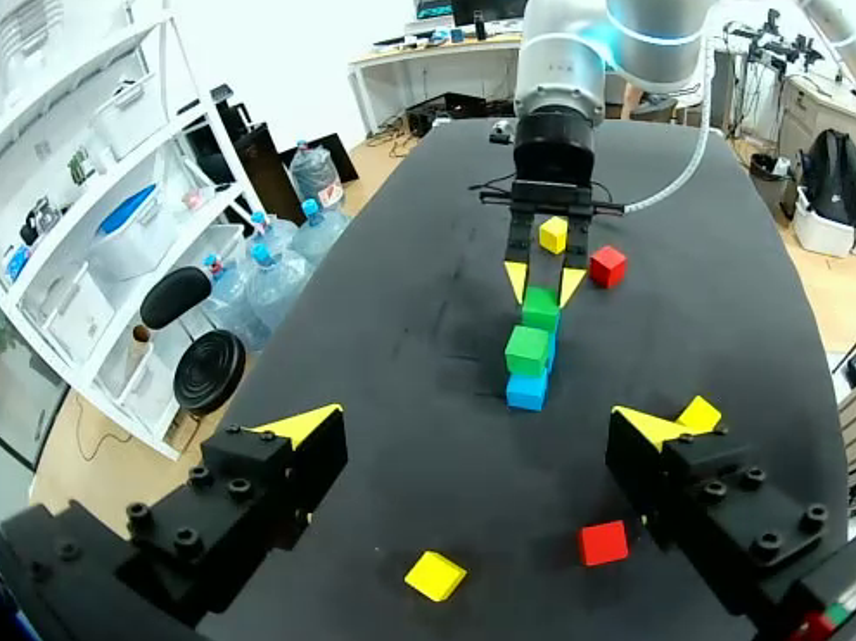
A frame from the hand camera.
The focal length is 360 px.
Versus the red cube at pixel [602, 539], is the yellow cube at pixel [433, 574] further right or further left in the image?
Left
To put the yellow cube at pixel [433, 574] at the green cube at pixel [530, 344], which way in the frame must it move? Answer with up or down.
Up
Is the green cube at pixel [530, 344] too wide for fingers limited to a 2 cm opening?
Yes
